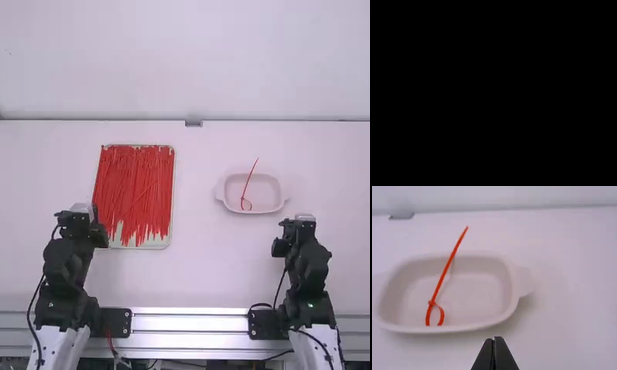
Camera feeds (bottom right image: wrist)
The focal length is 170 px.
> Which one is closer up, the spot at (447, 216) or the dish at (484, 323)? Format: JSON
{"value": "dish at (484, 323)"}
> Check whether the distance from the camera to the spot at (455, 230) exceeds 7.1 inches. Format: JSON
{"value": true}
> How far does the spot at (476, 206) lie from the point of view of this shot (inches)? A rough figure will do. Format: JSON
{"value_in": 20}
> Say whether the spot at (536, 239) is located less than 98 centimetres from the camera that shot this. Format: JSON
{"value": true}
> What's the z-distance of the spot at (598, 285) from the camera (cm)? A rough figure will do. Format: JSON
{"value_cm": 29}
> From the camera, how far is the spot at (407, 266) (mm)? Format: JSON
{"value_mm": 286}
